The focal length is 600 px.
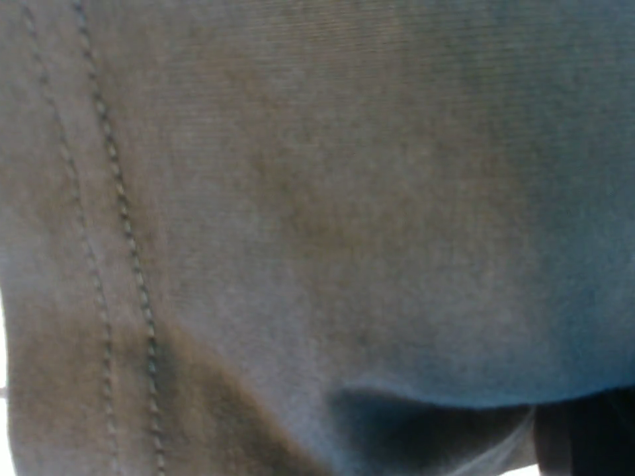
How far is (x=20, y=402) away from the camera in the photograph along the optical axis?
85 mm

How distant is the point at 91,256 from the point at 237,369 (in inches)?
0.98

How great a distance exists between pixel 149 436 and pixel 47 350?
1.9cm

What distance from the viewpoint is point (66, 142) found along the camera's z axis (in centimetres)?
7.9

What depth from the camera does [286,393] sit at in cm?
8.2

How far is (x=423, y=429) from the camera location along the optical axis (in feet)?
0.288

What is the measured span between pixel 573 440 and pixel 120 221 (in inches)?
2.75

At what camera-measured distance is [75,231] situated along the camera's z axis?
8.2 centimetres

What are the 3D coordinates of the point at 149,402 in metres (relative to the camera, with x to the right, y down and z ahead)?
(-0.023, 0.023, 0.085)

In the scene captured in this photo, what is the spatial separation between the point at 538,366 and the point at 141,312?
0.055 meters

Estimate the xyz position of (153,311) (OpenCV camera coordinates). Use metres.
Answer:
(-0.022, 0.010, 0.083)

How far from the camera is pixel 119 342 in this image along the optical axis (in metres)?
0.086

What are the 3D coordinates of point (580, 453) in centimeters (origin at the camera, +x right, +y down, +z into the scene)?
(3.6, 3.0, 8.0)

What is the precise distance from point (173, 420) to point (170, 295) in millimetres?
18

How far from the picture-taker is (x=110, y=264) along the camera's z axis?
0.083 meters

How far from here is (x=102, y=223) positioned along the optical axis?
8.1 cm

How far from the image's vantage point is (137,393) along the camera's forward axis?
0.085m
